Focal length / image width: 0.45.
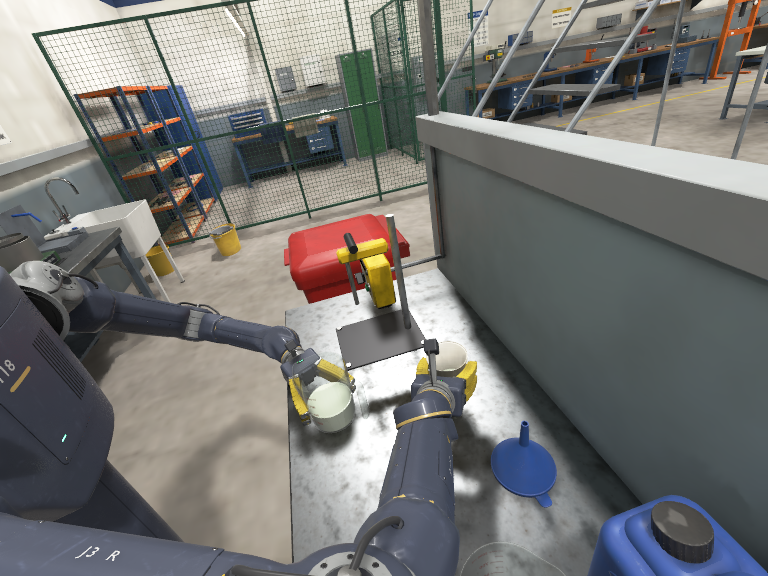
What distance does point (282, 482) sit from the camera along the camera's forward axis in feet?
5.491

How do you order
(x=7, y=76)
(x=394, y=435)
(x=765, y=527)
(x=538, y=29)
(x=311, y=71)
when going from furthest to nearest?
(x=538, y=29) > (x=311, y=71) > (x=7, y=76) > (x=394, y=435) > (x=765, y=527)

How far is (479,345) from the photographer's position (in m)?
0.979

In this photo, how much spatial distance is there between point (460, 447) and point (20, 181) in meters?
3.777

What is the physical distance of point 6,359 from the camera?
1.545 feet

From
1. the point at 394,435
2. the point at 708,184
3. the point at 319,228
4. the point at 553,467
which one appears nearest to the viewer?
the point at 708,184

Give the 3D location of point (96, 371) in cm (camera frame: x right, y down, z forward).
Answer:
(-209.7, 60.9, 265.8)

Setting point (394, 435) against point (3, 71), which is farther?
point (3, 71)

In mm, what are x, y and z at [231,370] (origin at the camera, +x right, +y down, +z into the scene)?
(-1009, 546, 2412)

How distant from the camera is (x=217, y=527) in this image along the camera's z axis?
154.9 cm

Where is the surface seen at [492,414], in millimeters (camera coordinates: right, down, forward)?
(235, 274, 791)

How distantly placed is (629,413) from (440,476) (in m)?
0.375

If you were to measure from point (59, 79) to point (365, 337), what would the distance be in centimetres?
446.3

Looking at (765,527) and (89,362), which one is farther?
(89,362)

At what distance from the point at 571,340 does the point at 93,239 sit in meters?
2.979

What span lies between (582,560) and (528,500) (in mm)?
105

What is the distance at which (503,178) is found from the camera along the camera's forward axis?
29.19 inches

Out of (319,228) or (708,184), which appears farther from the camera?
(319,228)

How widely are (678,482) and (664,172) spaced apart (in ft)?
1.406

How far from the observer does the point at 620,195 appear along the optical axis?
44.9 cm

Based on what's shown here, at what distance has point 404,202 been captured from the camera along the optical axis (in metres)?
4.673

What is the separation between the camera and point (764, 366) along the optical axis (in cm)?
36.2

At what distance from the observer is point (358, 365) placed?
3.224 ft
